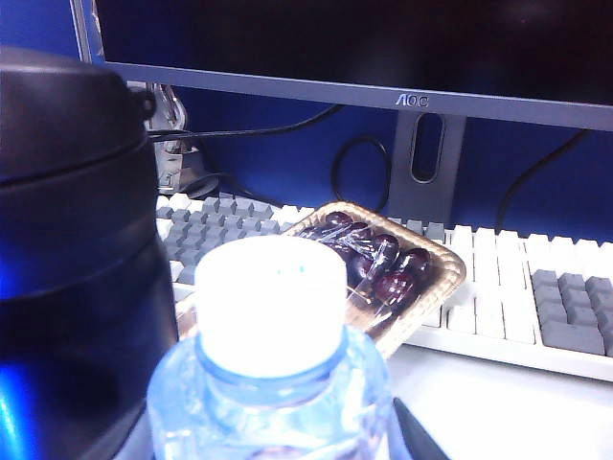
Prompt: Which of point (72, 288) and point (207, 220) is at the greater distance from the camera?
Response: point (207, 220)

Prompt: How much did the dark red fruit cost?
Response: I can't tell what it cost, because no price is visible in the photo.

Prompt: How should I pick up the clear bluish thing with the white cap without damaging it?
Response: Grip it gently around its sides, since squeezing hard could dent it if it's thin plastic.

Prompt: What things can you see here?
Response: I can see a bottle with a white cap, a gold-coloured tray of dark red fruit, a grey and white keyboard, an AOC monitor, some cables and a large black object on the left.

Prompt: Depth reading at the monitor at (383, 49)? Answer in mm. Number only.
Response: 319

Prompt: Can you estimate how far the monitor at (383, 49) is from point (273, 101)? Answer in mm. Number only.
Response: 196

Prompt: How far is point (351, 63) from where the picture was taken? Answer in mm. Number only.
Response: 331

